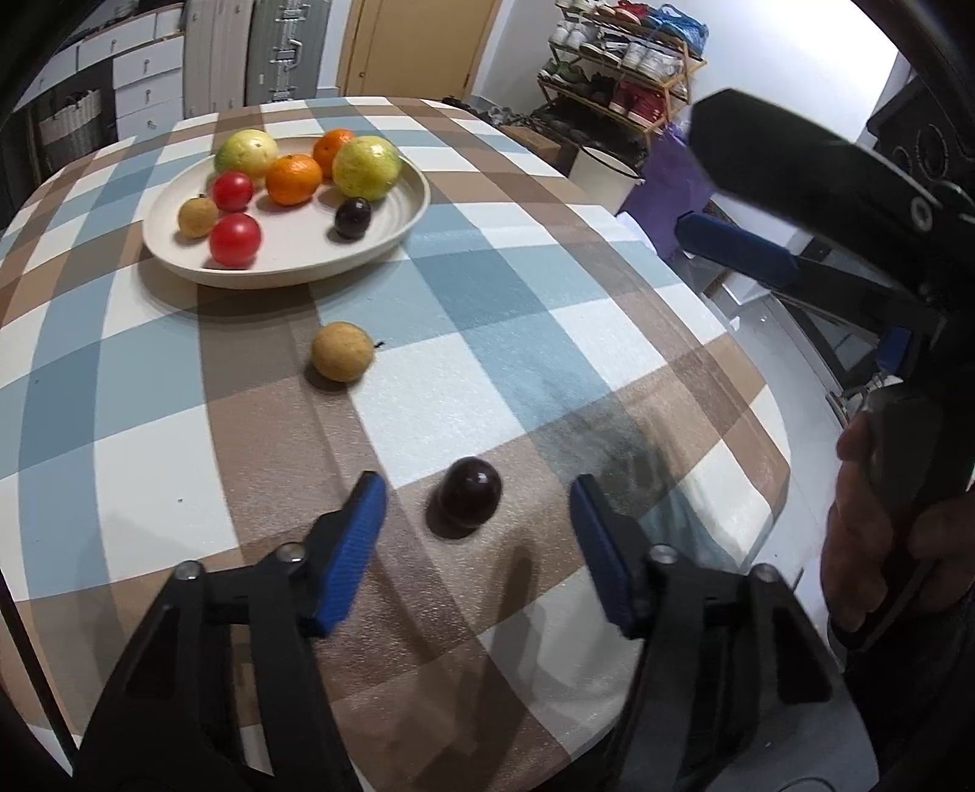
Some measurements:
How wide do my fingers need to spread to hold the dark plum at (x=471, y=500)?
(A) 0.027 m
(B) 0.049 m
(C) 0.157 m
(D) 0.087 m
A
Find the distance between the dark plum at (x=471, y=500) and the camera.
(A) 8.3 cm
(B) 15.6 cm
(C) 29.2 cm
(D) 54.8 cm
B
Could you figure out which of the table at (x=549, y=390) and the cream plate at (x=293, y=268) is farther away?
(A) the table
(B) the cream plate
A
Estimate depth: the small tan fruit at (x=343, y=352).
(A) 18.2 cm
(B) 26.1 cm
A
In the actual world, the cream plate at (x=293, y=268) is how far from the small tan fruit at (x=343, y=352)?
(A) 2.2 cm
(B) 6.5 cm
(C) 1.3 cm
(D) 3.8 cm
B
